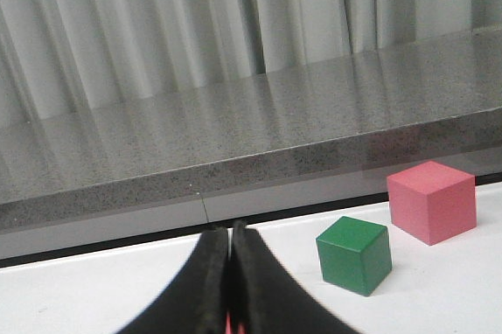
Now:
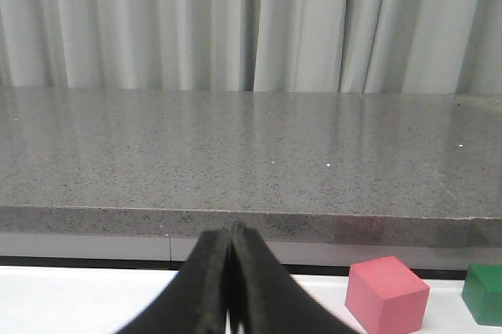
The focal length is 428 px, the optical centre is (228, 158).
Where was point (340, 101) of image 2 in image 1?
[354, 59]
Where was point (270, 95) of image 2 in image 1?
[283, 71]
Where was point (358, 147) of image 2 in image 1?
[377, 84]
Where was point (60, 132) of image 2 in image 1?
[86, 138]
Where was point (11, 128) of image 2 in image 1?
[41, 146]
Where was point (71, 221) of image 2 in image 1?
[104, 199]
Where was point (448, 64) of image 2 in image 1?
[456, 0]
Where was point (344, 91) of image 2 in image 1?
[356, 52]
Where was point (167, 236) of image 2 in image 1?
[199, 195]
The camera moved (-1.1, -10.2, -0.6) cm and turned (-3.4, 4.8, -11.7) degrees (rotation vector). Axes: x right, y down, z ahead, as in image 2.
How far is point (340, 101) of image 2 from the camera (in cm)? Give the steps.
Match in image 1: (354, 59)
Lens distortion: small
Corrected for the turn = (354, 59) rotated by (3.4, -4.8, 11.7) degrees = (337, 59)
Disparity in y = 59 - 101 = -42 px
Pixels from centre = 59 - 158 = -99 px
Depth = (focal length * move down - pixels from centre * move ahead) / disparity = (428 * (-10.2) - (-99) * (-0.6)) / (-42) = (-4365.6 - 59.4) / (-42) = -4425 / (-42) = 105.4 cm
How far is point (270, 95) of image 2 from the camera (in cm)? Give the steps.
Match in image 1: (283, 71)
Lens distortion: small
Corrected for the turn = (283, 71) rotated by (3.4, -4.8, 11.7) degrees = (267, 55)
Disparity in y = 55 - 95 = -40 px
Pixels from centre = 55 - 158 = -103 px
Depth = (focal length * move down - pixels from centre * move ahead) / disparity = (428 * (-10.2) - (-103) * (-0.6)) / (-40) = (-4365.6 - 61.8) / (-40) = -4427.4 / (-40) = 110.7 cm
